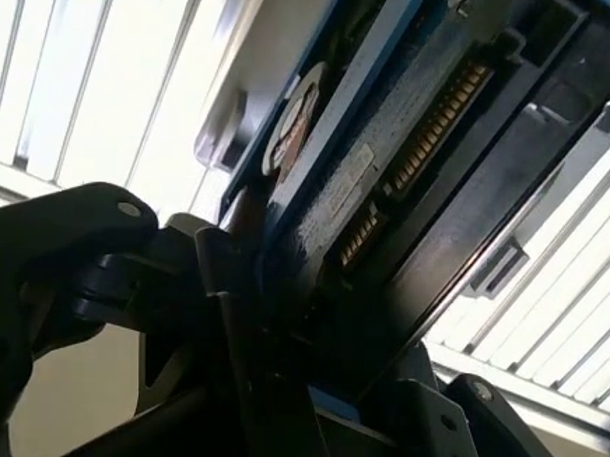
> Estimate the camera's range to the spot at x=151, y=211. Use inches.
Roughly 4.2 in
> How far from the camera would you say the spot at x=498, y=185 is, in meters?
Roughly 0.090 m
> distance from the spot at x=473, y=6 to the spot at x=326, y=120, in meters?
Roughly 0.041 m
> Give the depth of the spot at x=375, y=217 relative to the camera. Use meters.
Roughly 0.099 m
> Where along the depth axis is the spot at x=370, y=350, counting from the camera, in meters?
Roughly 0.102 m
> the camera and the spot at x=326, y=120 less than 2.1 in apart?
No
